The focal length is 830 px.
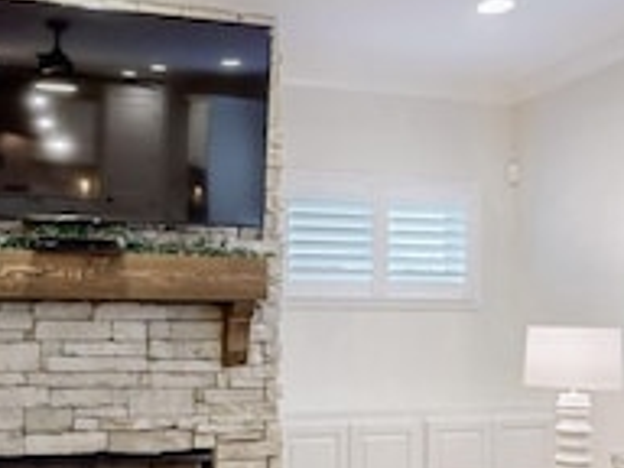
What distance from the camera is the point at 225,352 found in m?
3.72

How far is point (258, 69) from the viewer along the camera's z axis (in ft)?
12.3

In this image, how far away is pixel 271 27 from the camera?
151 inches

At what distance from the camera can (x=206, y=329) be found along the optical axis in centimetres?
375

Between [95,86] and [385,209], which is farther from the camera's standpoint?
[385,209]

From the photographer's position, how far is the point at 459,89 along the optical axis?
5.02 m

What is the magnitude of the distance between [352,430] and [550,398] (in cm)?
128

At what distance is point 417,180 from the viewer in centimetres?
487

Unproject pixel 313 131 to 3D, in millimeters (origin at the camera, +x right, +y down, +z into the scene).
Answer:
(-33, -530, 4660)

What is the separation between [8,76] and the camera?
130 inches

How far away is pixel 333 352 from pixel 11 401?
1.82 meters

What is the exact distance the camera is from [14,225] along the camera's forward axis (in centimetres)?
346

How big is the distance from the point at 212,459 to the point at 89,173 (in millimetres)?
1385

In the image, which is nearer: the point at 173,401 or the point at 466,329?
the point at 173,401

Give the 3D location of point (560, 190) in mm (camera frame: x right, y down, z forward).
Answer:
(1272, -201, 4753)

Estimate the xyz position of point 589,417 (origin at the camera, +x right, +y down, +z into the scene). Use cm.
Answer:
(127, 89, 409)

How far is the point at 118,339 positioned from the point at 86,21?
1.33 meters

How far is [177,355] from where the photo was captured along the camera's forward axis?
367 centimetres

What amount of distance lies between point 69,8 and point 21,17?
20 centimetres

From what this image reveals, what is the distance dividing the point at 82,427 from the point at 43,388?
24 cm
